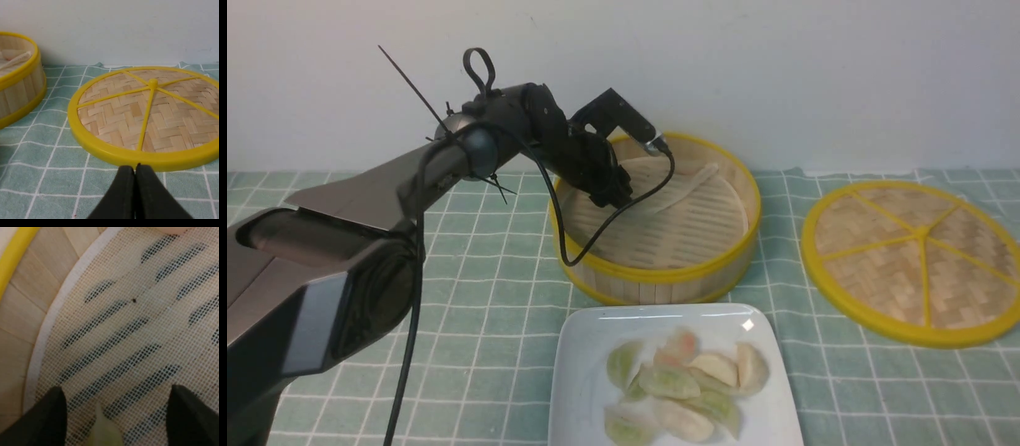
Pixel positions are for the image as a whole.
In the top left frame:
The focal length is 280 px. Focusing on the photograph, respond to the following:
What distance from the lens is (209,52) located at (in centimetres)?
55.7

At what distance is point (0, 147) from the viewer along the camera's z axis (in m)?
0.381

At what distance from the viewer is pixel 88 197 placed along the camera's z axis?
0.300m

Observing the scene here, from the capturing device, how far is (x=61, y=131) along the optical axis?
399 mm

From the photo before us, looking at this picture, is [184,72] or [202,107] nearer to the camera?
[202,107]

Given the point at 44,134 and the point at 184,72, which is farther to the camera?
the point at 184,72

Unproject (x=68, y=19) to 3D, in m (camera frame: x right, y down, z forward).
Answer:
(-0.079, -0.175, 0.549)

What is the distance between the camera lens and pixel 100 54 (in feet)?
1.928

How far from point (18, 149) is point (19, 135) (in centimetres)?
3.2

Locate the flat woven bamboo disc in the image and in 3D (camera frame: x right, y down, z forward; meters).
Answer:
[156, 115], at (0.065, 0.008, 0.376)

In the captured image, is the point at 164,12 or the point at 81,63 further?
the point at 81,63

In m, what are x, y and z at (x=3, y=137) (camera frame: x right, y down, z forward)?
(-0.150, 0.040, 0.401)

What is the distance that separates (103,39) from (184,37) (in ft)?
0.538

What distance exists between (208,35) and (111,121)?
29.6cm

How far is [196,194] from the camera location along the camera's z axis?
291mm

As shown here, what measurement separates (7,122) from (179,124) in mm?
251

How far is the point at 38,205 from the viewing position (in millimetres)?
297

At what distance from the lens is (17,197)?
308mm
